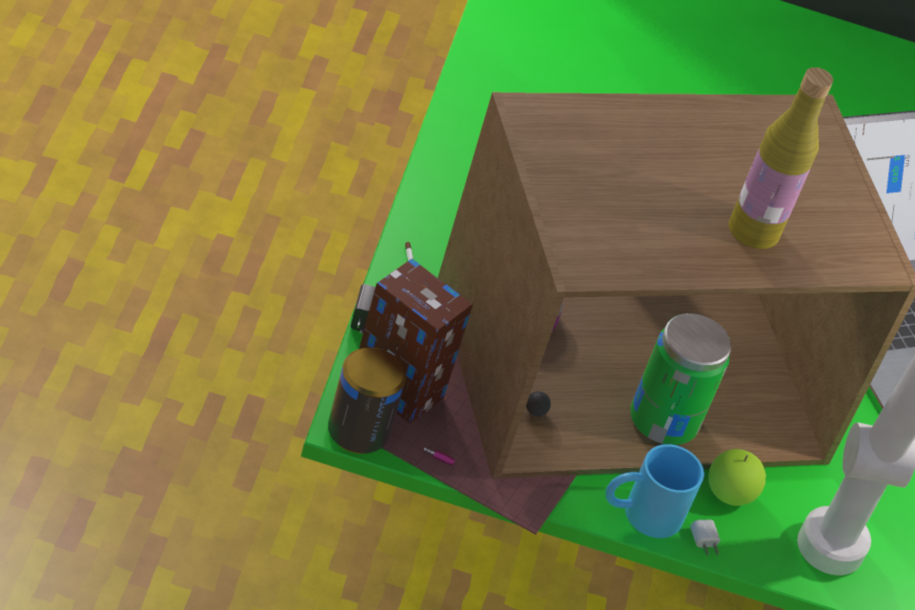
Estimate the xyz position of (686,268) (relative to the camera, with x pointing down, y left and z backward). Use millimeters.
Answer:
(-40, -251, -2530)

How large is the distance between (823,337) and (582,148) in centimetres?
41.2

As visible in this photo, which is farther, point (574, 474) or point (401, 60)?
point (401, 60)

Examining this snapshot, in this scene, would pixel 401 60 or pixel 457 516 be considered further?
pixel 401 60

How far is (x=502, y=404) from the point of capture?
8.687 feet

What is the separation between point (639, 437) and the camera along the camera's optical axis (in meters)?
2.771

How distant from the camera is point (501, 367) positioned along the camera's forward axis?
2.648 metres

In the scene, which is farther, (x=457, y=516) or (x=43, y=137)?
(x=43, y=137)

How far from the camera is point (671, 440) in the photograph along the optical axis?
2.759 m

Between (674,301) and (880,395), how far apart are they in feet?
0.931

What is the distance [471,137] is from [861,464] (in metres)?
0.786

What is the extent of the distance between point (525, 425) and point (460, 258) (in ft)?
0.717

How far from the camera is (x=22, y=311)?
3.945m

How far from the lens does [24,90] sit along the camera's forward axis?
4.318 m

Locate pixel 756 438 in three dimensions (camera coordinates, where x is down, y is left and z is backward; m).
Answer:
(0.163, -0.364, -2.809)

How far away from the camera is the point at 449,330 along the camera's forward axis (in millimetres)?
2632

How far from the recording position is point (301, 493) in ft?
12.475
